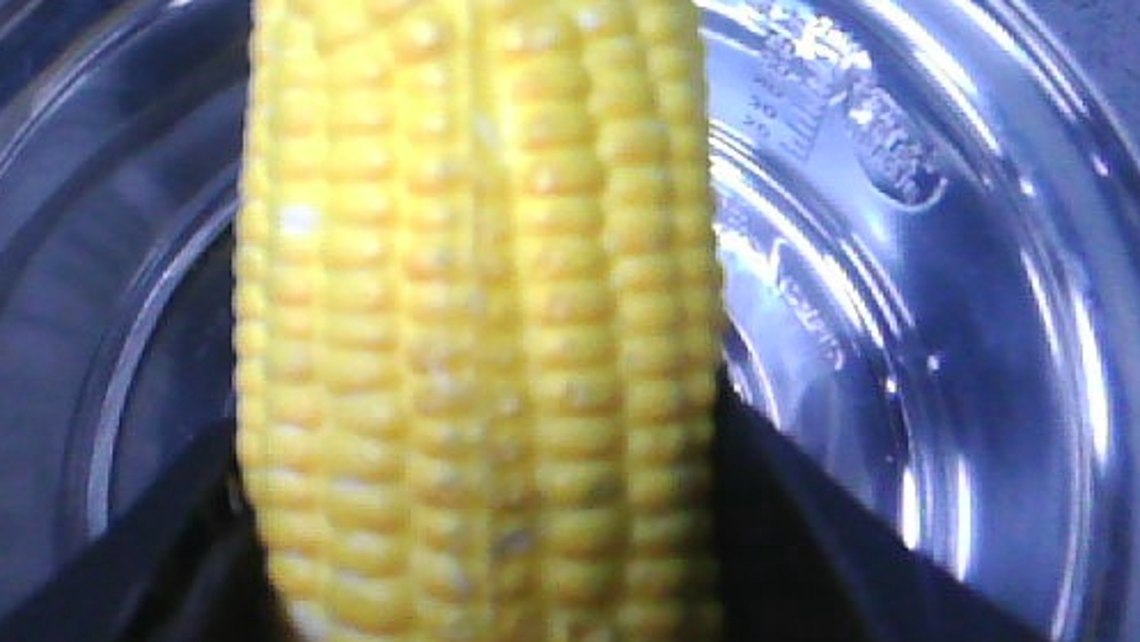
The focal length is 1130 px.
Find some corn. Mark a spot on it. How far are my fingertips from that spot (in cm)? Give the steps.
Where the fingertips would meet: pixel (489, 498), depth ≈ 11.7 cm
Corn: pixel (469, 239), depth ≈ 9.1 cm
Ahead = object depth − fingertip depth = 9.1 − 11.7 = -2.6 cm
Right of the fingertips ≈ -0.2 cm
Down from the fingertips ≈ -2.8 cm
Total distance = √(ahead² + right² + down²) = √((-2.6)² + (-0.2)² + (-2.8)²) = 3.8 cm
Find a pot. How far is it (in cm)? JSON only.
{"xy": [927, 354], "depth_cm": 22.3}
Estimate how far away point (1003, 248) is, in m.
0.205
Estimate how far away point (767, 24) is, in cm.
23.7
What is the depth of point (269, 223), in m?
0.096
